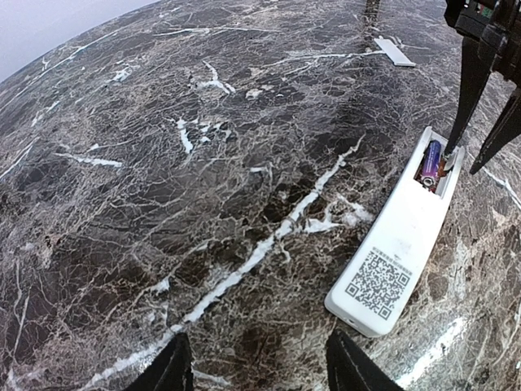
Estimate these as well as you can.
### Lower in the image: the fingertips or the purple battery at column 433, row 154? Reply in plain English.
The fingertips are lower in the image.

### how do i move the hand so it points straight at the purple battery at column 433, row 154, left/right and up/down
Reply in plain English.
Needs 0.116 m right and 0.049 m up to point at the purple battery at column 433, row 154.

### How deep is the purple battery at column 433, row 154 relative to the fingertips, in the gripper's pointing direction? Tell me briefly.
0.093 m from the fingertips.

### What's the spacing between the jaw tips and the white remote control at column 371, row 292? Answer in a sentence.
That's about 0.059 m.

